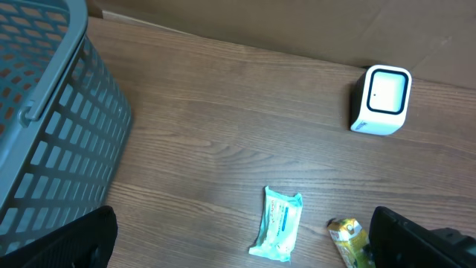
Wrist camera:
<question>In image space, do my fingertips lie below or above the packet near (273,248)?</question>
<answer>above</answer>
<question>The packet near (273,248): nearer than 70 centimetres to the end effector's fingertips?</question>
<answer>yes</answer>
